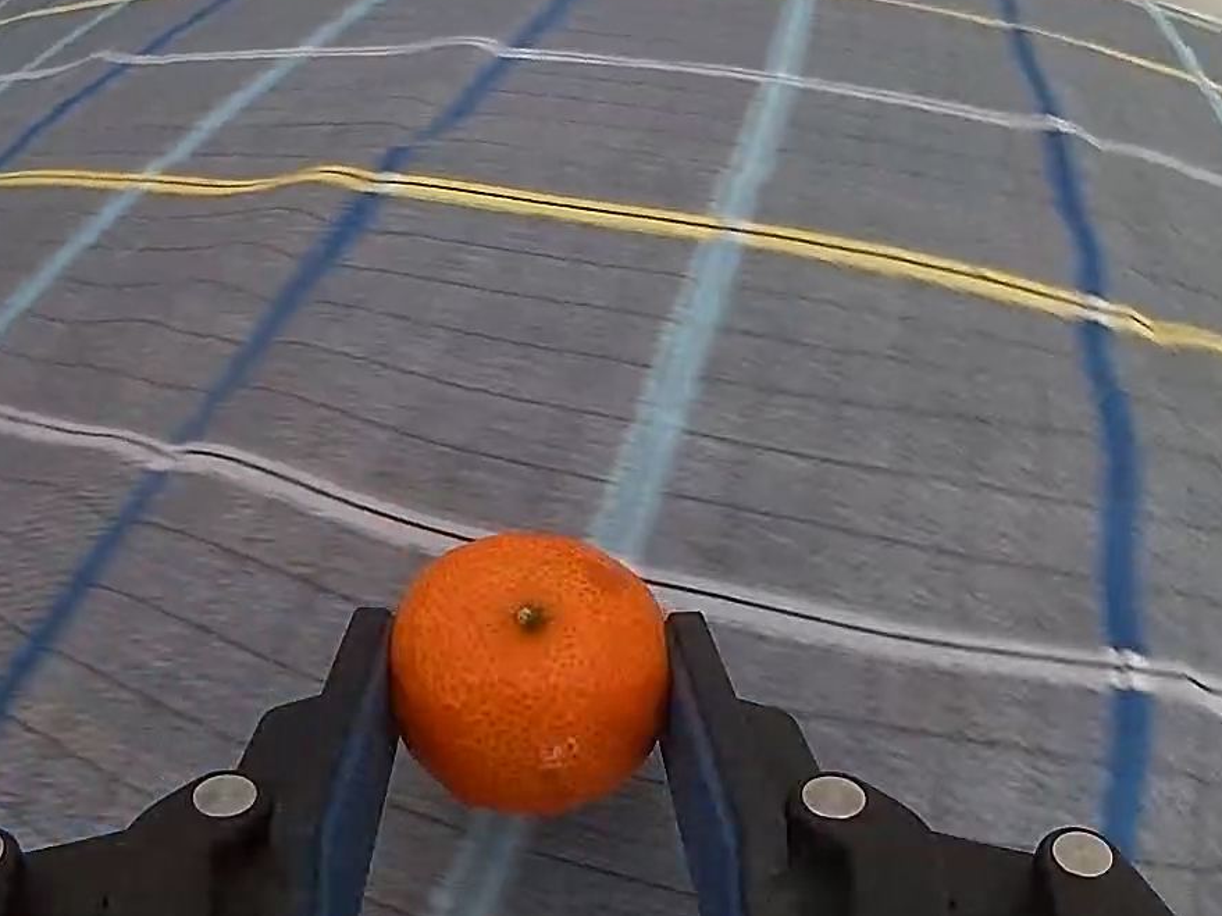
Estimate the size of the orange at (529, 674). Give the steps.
Physical span ≈ 3.6 cm
Edges: (391, 674), (667, 674)
Span in pixels = 667 − 391 = 276 px
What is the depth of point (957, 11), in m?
0.334
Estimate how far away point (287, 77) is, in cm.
32.9
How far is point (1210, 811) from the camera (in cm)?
10.4
